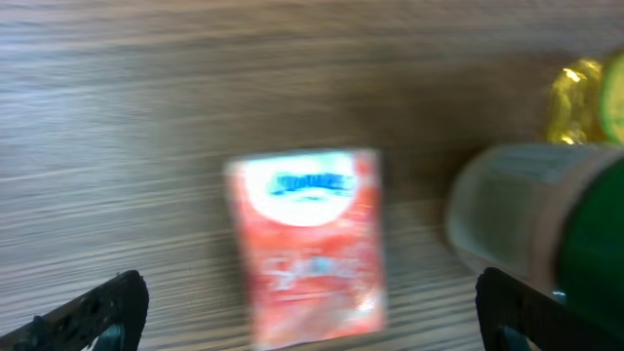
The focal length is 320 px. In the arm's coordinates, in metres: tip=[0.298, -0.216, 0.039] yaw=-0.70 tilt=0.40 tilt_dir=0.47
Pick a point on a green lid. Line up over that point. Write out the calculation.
Green lid: pixel (590, 278)
Spot straight below the gripper: (301, 263)
Offset right in the image ≈ 0.073 m
Offset up in the image ≈ 0.008 m, ignoring height (the point only appears below the landing spot because of the viewpoint)
Image right, in the arm's axes = (cos(yaw), sin(yaw)) = (cos(-0.70), sin(-0.70)) = (0.765, -0.644)
Image up, in the arm's axes = (-sin(yaw), cos(yaw)) = (0.644, 0.765)
Move = offset right × image right + offset up × image up = 0.073 × (0.765, -0.644) + 0.008 × (0.644, 0.765) = (0.061, -0.041) m
Target = tip + move = (0.298, -0.216) + (0.061, -0.041) = (0.359, -0.257) m
Length of the move = √(0.061² + (-0.041)²) = 0.073 m
Lined up before the move (within 0.02 m)? 0.073 ≥ 0.02, so no
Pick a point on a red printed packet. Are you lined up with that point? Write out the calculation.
Red printed packet: pixel (304, 194)
Spot straight below the gripper: (301, 263)
Offset right in the image ≈ 0.001 m
Offset up in the image ≈ 0.025 m
Image right, in the arm's axes = (cos(yaw), sin(yaw)) = (cos(-0.70), sin(-0.70)) = (0.765, -0.644)
Image up, in the arm's axes = (-sin(yaw), cos(yaw)) = (0.644, 0.765)
Move = offset right × image right + offset up × image up = 0.001 × (0.765, -0.644) + 0.025 × (0.644, 0.765) = (0.017, 0.018) m
Target = tip + move = (0.298, -0.216) + (0.017, 0.018) = (0.315, -0.198) m
Length of the move = √(0.017² + 0.018²) = 0.025 m
Lined up (within 0.02 m)? 0.025 ≥ 0.02, so no
